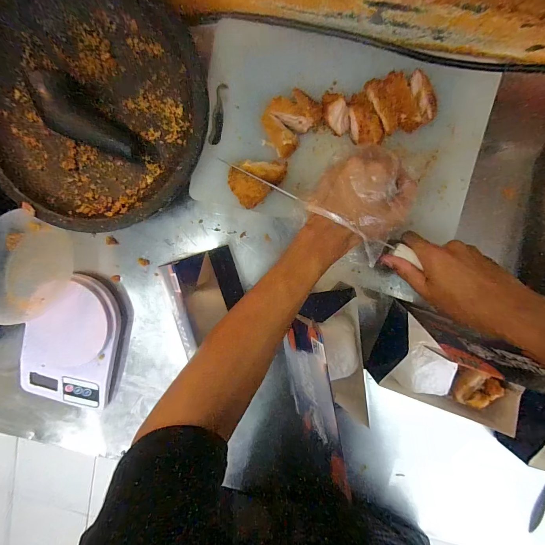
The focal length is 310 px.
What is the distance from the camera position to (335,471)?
0.47 metres

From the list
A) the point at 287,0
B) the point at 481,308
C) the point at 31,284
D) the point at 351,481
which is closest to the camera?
the point at 481,308

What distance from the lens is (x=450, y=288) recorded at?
12.55 inches

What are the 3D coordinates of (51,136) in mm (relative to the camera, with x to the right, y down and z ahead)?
(-289, -178, 371)

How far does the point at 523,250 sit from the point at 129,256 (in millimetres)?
566

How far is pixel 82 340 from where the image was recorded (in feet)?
1.39

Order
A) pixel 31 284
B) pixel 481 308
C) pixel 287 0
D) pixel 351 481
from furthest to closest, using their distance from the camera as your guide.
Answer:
pixel 351 481, pixel 31 284, pixel 287 0, pixel 481 308

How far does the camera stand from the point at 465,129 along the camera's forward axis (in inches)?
15.17

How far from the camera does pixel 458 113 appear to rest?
381 mm

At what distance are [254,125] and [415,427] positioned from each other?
95.2 cm

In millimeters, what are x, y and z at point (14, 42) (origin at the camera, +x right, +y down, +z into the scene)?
(-316, -282, 342)

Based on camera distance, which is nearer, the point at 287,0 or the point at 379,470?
the point at 287,0

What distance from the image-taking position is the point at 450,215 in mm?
403

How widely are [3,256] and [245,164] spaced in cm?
38.0

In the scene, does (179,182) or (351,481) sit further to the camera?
(351,481)

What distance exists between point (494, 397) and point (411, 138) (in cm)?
34.1

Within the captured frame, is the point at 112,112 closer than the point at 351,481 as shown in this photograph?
Yes

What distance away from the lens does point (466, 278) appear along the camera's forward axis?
30.9 cm

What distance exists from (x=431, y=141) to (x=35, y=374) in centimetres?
64.4

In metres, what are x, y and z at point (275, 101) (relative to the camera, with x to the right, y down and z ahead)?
(0.003, -0.215, 0.374)

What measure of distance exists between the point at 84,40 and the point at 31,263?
311 millimetres

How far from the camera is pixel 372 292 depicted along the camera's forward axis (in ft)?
1.46

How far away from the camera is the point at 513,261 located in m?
0.47
